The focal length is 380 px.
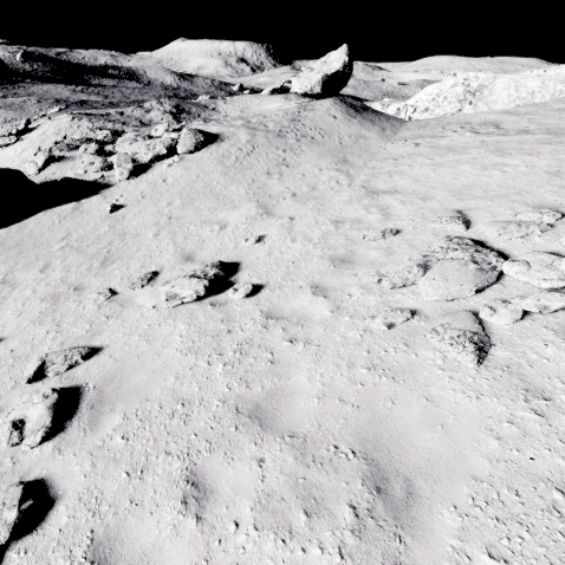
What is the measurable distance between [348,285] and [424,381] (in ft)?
8.65

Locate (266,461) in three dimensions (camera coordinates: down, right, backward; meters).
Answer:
(2.05, -0.20, -4.34)

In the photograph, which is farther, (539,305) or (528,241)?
(528,241)

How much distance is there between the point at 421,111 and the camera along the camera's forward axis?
69.1 ft

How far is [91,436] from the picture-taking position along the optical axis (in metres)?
5.12

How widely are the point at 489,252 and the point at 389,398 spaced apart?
3.60 m

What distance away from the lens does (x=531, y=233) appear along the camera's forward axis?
7309 millimetres

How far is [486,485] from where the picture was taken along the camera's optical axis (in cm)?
371

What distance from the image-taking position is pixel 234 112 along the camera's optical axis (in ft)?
93.8

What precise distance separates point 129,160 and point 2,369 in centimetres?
1199

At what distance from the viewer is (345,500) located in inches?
150

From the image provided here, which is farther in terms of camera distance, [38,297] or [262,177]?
[262,177]

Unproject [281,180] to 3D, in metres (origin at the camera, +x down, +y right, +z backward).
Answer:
(-3.72, -0.07, -13.77)

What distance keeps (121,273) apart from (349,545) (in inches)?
327

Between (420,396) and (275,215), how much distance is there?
7.33 meters

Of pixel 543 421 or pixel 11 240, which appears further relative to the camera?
pixel 11 240

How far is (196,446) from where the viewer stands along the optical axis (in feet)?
15.4

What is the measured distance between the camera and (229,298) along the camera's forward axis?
7.66 meters

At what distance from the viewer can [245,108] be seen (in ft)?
96.0

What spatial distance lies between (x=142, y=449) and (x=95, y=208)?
11.9 m

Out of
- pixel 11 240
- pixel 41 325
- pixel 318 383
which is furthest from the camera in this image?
pixel 11 240

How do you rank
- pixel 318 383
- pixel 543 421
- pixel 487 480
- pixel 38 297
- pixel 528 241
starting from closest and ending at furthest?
pixel 487 480 < pixel 543 421 < pixel 318 383 < pixel 528 241 < pixel 38 297

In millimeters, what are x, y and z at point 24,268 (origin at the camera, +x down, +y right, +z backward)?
(-414, -7766, -10732)
